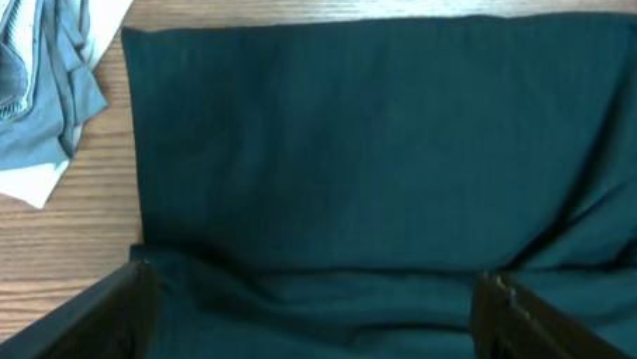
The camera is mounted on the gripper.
The arm's lateral step to align the jaws with the dark fabric @ [385, 156] is 5.0 cm to the right.
The forward distance from the fingertips along the gripper's axis to the dark fabric @ [385, 156] is 21.4 cm.
